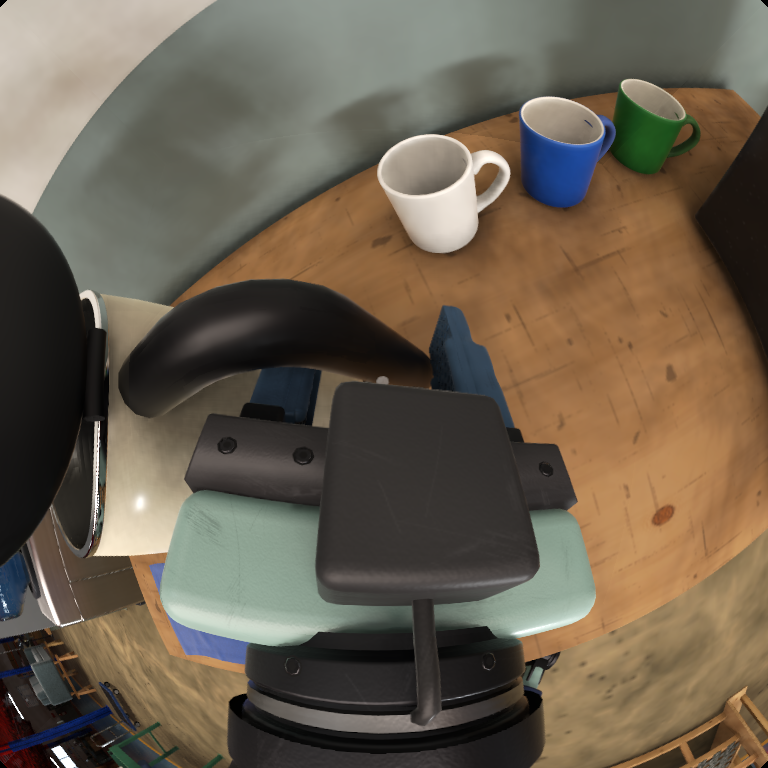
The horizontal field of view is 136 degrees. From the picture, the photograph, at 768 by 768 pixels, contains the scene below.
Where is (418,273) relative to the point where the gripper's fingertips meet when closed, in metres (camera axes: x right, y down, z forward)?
(0.036, -0.080, 0.157)

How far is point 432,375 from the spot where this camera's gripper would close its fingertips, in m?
0.039

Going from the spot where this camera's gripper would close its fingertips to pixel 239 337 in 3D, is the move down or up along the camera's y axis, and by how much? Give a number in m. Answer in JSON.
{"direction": "down", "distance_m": 0.020}

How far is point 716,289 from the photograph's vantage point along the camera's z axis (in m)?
0.204

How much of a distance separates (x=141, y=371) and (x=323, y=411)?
11.3 centimetres

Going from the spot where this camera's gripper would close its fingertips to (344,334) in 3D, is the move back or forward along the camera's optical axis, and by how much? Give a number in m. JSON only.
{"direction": "back", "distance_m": 0.070}

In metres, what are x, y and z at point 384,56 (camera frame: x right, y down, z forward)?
(0.001, -0.341, 0.215)

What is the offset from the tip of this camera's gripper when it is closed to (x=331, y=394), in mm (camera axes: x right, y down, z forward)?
(-30, 37, 36)

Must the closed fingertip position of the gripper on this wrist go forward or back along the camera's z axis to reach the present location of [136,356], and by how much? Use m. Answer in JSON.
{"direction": "back", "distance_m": 0.081}

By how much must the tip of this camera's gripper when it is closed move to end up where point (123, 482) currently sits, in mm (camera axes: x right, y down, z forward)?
(-84, 63, -76)

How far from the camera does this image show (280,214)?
399 mm

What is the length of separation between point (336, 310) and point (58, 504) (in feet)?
0.596

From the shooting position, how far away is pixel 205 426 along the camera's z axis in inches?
2.70

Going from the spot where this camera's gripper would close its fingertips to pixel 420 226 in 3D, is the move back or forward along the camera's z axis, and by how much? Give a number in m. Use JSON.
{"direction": "forward", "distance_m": 0.105}

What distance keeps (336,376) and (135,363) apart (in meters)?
0.140

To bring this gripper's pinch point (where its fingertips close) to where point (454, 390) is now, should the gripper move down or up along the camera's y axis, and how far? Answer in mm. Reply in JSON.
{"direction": "down", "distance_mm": 33}

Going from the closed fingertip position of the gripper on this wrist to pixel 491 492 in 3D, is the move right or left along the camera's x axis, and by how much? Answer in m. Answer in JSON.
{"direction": "right", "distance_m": 0.017}

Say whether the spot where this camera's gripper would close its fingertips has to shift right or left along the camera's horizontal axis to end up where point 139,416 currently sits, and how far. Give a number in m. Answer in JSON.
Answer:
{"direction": "left", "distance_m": 0.079}

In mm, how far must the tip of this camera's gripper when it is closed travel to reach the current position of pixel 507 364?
163

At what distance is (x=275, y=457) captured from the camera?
0.219 feet
